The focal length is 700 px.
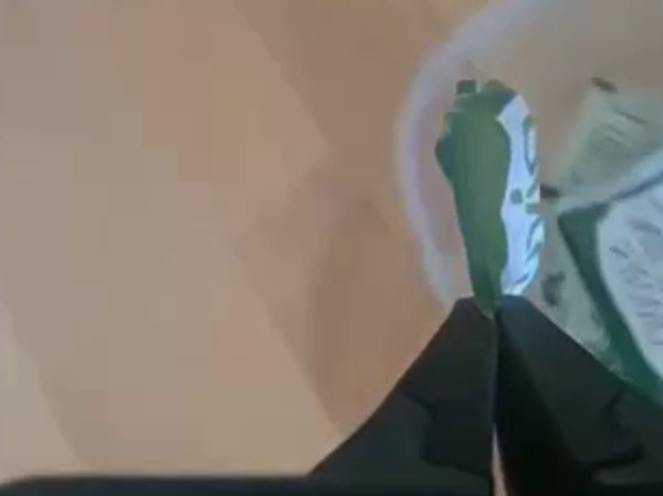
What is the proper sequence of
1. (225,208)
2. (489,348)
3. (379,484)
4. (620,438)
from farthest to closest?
1. (225,208)
2. (489,348)
3. (620,438)
4. (379,484)

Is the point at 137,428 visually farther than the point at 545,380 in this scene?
Yes

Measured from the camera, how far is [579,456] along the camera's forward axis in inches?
2.40

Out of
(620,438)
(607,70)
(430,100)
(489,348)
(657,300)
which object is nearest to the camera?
(620,438)

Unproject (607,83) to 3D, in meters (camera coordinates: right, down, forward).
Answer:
(0.072, -0.043, 0.173)

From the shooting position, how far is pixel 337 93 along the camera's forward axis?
0.701 ft

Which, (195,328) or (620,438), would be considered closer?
(620,438)

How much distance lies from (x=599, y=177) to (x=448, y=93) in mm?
57

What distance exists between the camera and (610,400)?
0.069 metres

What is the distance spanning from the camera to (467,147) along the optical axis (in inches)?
4.21

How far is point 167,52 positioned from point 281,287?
0.303 feet

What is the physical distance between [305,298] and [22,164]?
0.129 metres

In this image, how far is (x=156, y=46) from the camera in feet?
0.811

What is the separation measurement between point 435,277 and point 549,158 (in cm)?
4.6

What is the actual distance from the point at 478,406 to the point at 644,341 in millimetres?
90

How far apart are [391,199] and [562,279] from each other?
0.199 ft

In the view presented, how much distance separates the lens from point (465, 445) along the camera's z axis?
0.205 feet

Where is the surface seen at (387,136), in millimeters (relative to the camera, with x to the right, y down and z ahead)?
(17, -33, 205)

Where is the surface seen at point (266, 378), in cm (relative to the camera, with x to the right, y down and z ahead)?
(-1.9, 4.0, 22.1)

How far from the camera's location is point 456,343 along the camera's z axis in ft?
0.282

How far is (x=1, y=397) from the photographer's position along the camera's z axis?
0.896 feet

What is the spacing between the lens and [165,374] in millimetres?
239

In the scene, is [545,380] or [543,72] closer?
[545,380]
